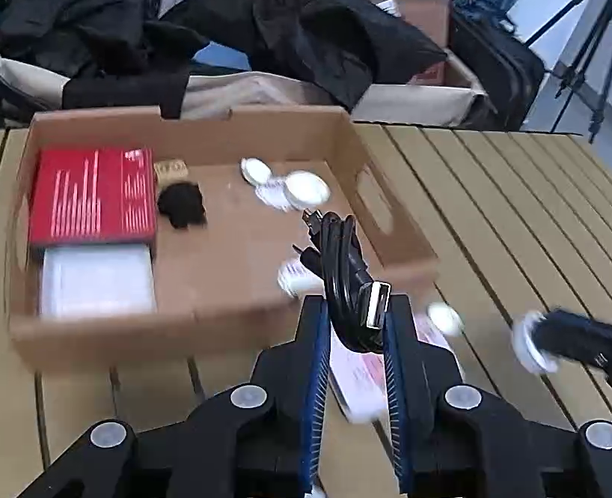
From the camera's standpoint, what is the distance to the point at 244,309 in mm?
289

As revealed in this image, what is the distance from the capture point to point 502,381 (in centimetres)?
36.5

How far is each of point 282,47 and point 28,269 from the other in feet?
1.353

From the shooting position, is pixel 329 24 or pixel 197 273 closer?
pixel 197 273

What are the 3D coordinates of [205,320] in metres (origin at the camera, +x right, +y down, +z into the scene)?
(-0.062, 0.045, 0.279)

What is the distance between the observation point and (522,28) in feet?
3.727

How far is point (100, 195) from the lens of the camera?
346mm

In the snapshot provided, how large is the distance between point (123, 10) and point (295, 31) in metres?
0.228

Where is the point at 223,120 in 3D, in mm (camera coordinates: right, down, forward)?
(-79, -118, 416)

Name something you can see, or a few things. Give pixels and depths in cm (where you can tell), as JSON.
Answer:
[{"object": "tripod", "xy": [605, 13], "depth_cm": 92.8}, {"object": "bundled black USB cable", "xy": [340, 252]}, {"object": "small round silver tin", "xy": [530, 351]}, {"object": "red booklet", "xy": [93, 192], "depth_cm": 34.5}, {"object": "open cardboard box", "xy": [224, 325], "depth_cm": 29.2}]

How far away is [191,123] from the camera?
0.406m

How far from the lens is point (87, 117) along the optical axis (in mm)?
359

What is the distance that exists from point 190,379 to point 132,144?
0.707 feet

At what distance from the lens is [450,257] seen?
45.4cm

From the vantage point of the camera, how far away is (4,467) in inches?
9.06

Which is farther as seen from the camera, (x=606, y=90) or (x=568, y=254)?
(x=606, y=90)

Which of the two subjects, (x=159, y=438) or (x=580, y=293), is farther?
(x=580, y=293)

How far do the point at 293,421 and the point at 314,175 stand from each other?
1.273 feet
